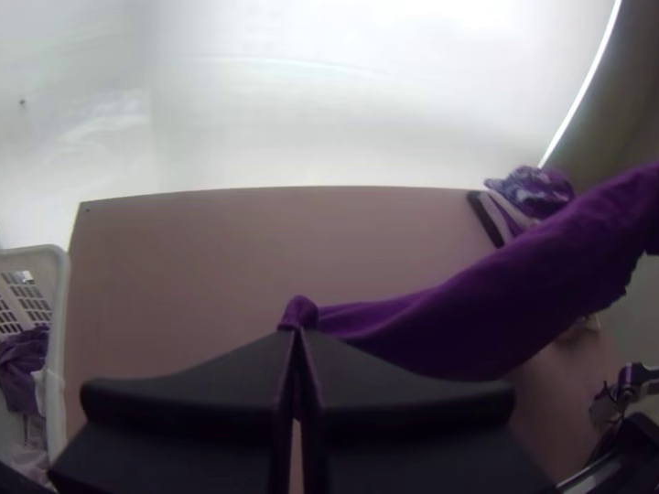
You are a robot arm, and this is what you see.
What depth does the camera see the point at <469, 260> at? In cm, please. Return JSON.
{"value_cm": 62.2}
does the point at <276, 24> sit closer to the lens than the point at <174, 333> does
Return JSON.
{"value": false}
Compare the point at <413, 10> with the point at <136, 181>: which one is closer to the camera? Return JSON.
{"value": "point at <413, 10>"}
So how far away from us is the point at <28, 292> in this picture? In cm, please. Return JSON.
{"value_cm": 37.4}
How distant is the point at <343, 203> from the point at <174, 333>? In cm, please. Return JSON.
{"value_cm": 40.0}
How far do you reckon the point at <276, 24> is from the point at <28, 292>? In cm, please. Return JSON.
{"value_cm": 67.9}
How far is the point at <343, 203> from me, looking through this camera? In cm, please. Return JSON.
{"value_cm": 62.5}
